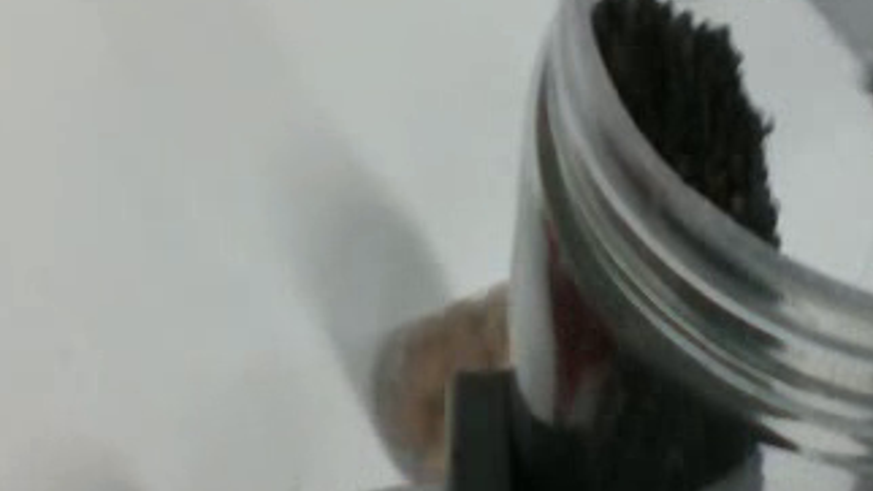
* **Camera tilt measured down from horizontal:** 39°
